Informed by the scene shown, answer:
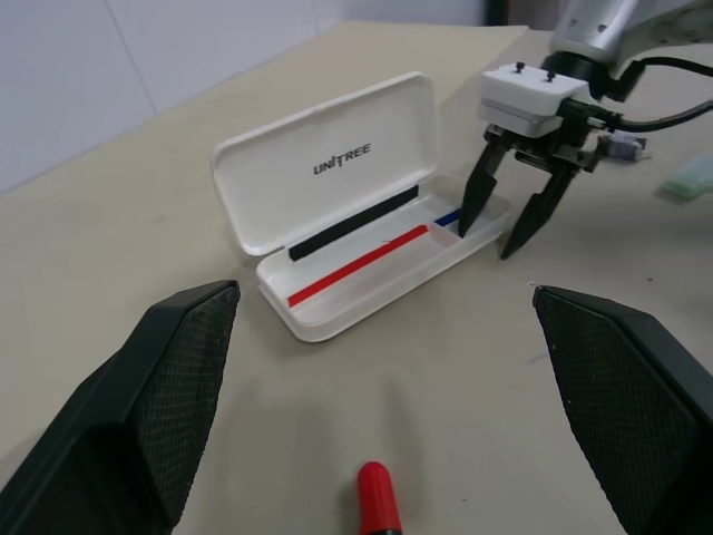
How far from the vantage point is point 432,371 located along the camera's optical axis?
26.4 cm

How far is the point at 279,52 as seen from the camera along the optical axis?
80.3cm

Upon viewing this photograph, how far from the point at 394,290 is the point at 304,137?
125mm

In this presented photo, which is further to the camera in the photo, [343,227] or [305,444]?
[343,227]

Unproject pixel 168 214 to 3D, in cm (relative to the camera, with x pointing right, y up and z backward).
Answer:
(-18.9, 5.4, -44.2)

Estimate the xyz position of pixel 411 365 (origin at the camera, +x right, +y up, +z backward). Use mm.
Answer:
(34, -60, -270)

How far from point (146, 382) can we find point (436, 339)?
237 millimetres

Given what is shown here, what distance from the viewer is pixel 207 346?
0.274ft

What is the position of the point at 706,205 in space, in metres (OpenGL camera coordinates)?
(0.278, 0.049, -0.341)

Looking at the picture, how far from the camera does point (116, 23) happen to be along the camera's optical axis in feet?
1.88

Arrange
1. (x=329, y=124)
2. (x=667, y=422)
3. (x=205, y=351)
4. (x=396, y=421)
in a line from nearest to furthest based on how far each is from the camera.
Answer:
(x=667, y=422) < (x=205, y=351) < (x=396, y=421) < (x=329, y=124)

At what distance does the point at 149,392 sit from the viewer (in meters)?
0.06

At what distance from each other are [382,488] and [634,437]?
0.15 m

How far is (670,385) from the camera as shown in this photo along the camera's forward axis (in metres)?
0.06

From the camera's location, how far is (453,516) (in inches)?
7.85

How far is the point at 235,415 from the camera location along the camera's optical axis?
256mm

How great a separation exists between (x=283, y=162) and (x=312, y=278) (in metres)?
0.09

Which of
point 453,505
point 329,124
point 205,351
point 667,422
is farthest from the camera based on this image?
point 329,124

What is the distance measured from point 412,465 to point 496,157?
0.22 m

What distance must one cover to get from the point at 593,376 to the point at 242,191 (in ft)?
0.82

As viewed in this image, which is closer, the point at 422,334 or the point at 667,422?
the point at 667,422

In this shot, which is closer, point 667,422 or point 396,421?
point 667,422

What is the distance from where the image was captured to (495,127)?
30.5 cm
